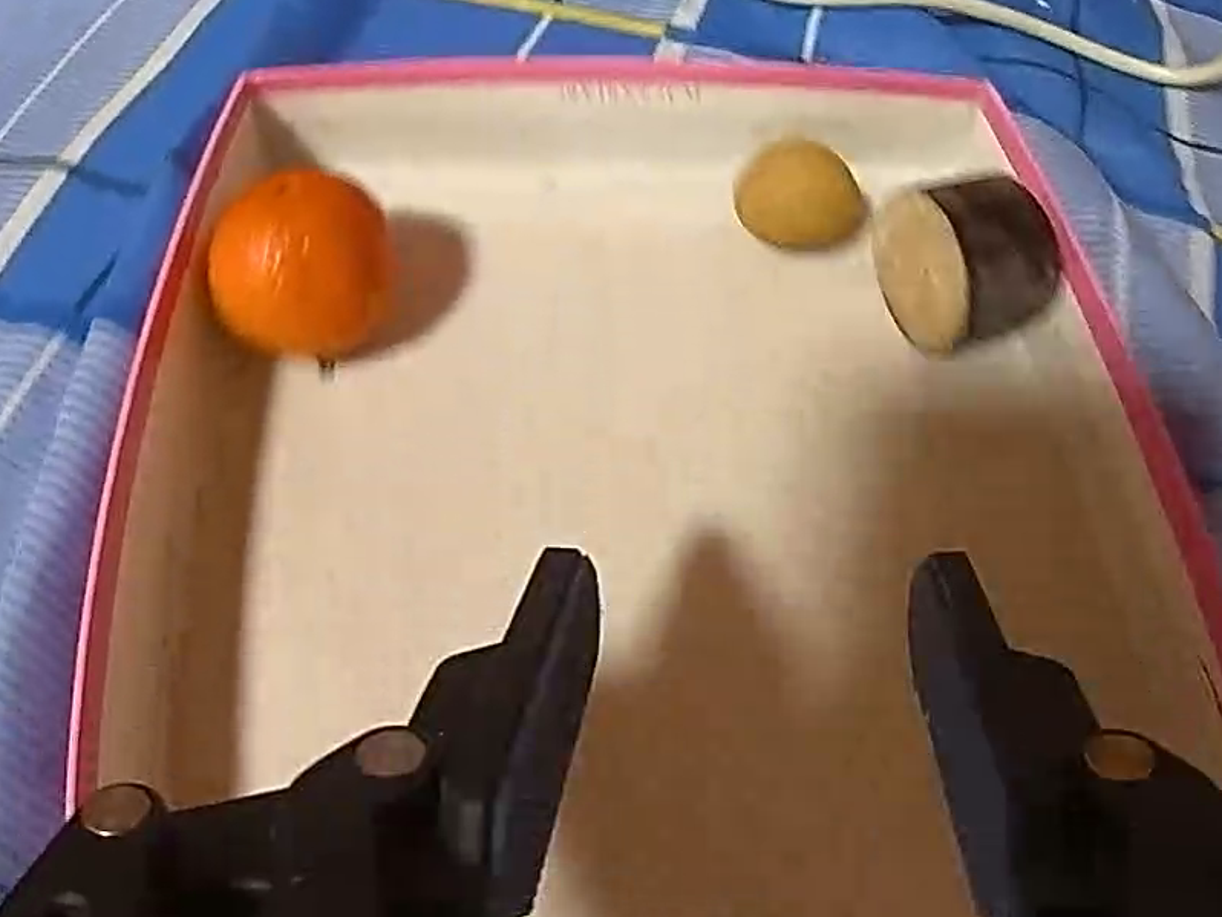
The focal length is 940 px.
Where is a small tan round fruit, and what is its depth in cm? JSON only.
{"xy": [798, 193], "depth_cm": 20.6}
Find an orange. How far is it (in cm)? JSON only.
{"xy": [300, 264], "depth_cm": 16.0}
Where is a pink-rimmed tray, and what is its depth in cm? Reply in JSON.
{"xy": [602, 94], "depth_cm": 21.4}
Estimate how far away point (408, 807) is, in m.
0.067
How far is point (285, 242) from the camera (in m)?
0.160
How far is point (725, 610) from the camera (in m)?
0.165
